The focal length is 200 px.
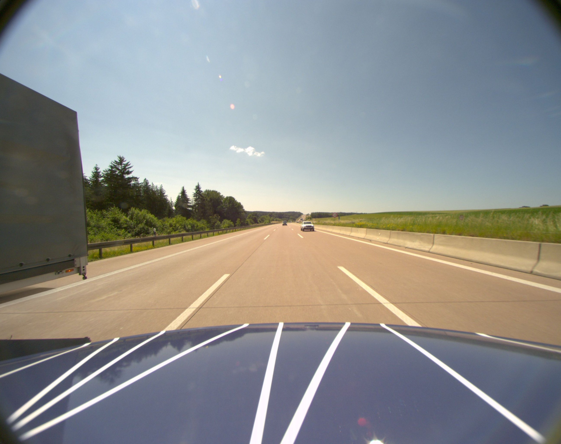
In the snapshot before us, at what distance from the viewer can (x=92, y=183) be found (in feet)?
10.8

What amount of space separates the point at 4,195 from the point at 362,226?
60.2 ft

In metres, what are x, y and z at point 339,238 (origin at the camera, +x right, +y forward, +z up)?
(5.14, 17.42, -1.28)

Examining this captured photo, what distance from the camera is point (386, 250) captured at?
1050cm

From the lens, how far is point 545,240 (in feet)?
17.5

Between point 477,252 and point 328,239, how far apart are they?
10425 millimetres

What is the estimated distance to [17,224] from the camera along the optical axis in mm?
2300

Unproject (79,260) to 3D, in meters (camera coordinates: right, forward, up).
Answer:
(-3.05, 2.98, -0.54)

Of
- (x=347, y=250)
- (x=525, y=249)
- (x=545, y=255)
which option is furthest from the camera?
(x=347, y=250)

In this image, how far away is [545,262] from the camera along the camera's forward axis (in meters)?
4.92

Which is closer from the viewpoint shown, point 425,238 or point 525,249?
point 525,249

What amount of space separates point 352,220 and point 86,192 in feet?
70.4

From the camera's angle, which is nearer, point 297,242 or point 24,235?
point 24,235

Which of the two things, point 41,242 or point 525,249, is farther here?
point 525,249

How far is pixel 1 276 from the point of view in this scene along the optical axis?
2.15 meters

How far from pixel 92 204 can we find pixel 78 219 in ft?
1.15

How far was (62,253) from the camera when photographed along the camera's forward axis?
2.74 m

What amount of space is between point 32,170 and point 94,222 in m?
1.01

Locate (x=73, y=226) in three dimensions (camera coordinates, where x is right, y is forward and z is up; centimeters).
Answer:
(-308, 291, -3)

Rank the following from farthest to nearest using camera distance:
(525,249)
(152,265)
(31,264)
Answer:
1. (152,265)
2. (525,249)
3. (31,264)

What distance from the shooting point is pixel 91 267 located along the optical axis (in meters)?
3.15

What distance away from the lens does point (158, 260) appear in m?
9.39

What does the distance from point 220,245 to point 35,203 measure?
12.6 m
